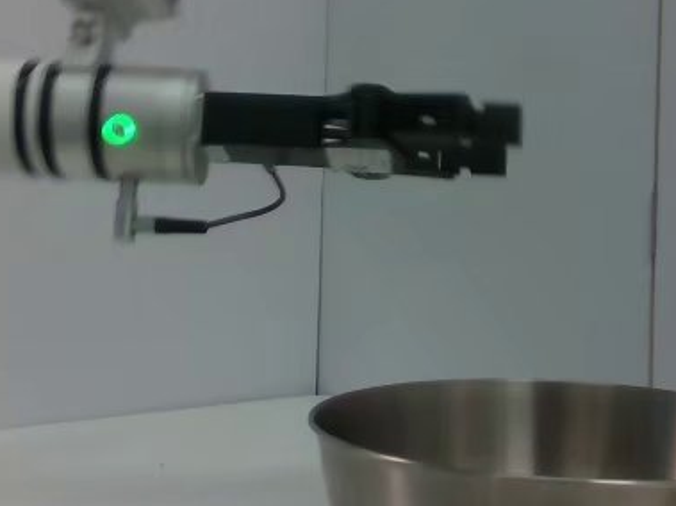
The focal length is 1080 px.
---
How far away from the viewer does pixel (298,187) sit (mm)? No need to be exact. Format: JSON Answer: {"value_mm": 1058}
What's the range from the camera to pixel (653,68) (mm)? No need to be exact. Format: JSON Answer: {"value_mm": 772}
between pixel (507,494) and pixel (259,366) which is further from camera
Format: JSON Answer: {"value": "pixel (259,366)"}
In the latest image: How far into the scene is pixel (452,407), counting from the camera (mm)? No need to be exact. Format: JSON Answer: {"value_mm": 564}
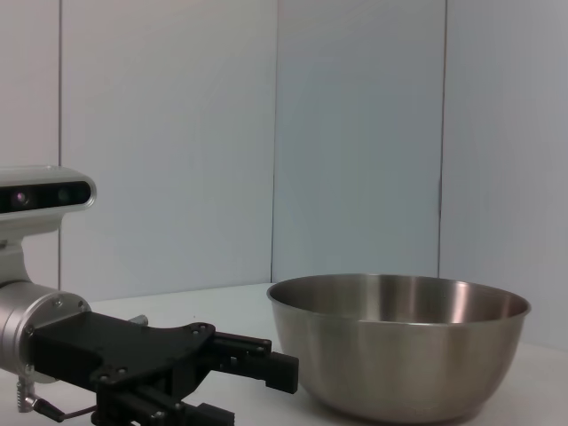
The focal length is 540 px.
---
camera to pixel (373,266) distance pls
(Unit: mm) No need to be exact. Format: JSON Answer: {"value_mm": 874}
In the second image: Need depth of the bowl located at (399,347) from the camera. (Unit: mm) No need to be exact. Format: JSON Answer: {"value_mm": 377}
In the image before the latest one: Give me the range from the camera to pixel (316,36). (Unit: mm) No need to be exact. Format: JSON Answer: {"value_mm": 1047}
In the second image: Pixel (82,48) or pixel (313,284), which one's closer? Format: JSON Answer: {"value": "pixel (313,284)"}
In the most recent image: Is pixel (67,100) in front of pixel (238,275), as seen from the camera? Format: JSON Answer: {"value": true}
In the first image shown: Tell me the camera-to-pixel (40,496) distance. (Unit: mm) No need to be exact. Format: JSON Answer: {"value_mm": 693}
